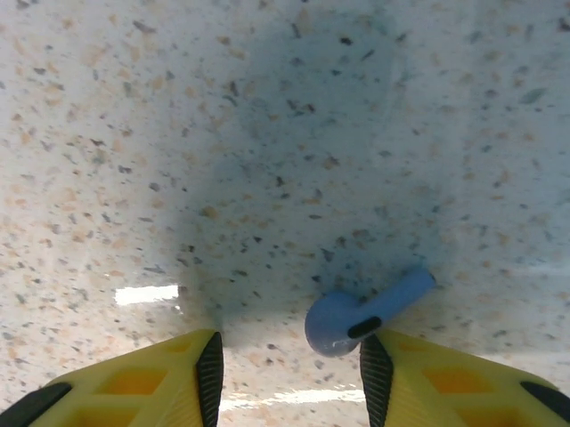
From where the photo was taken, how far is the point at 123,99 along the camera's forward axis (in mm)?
75

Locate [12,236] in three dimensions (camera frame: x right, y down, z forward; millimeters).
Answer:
(-71, 5, 90)

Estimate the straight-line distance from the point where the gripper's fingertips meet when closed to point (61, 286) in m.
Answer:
0.065

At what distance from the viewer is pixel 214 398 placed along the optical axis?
0.279 feet

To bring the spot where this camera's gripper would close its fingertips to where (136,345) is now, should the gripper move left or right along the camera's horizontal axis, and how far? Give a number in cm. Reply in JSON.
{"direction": "left", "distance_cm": 4.5}

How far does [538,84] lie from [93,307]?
119 mm

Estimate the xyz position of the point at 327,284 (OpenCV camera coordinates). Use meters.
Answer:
(0.010, 0.017, 0.088)

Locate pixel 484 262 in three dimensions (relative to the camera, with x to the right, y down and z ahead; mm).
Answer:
(48, 11, 83)

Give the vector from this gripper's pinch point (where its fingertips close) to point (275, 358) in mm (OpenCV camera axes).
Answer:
(-4, 5, 5)

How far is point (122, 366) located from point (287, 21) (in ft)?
0.249

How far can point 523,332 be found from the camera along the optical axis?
0.089 m

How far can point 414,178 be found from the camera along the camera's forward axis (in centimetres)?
7.7

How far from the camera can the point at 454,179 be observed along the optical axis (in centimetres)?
7.6

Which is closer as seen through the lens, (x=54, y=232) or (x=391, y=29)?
(x=391, y=29)

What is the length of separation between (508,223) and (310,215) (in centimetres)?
4.5

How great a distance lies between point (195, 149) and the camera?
7.8cm

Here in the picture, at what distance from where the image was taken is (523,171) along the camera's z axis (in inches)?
2.94

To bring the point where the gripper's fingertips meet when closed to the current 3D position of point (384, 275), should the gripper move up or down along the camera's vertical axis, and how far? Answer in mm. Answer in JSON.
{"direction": "up", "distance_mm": 20}

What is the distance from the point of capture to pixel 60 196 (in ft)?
0.277

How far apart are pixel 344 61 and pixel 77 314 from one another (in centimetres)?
9.6

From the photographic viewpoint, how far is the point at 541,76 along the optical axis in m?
0.068

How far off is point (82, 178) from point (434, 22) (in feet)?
0.273

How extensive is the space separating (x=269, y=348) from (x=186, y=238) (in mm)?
39
